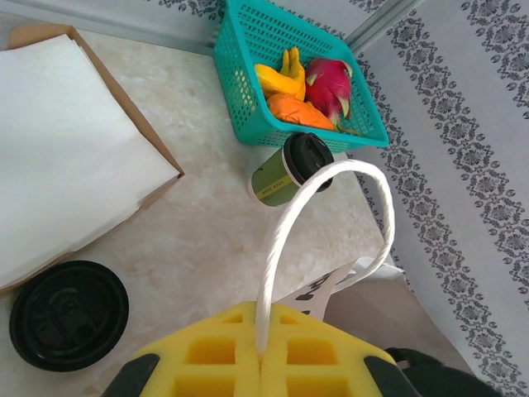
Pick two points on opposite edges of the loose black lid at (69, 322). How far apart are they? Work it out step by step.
Actual span ≈ 8.9 cm
Edges: (69, 261), (69, 371)
Span in pixels = 371 − 261 = 110 px
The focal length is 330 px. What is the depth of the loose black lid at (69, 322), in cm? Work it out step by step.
Depth = focal length × actual span ÷ span in pixels = 330 × 8.9 ÷ 110 = 26.7 cm
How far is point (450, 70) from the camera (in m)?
0.648
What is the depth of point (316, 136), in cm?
45.6
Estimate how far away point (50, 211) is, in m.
0.290
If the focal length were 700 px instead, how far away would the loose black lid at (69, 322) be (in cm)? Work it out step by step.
Depth = focal length × actual span ÷ span in pixels = 700 × 8.9 ÷ 110 = 56.6 cm
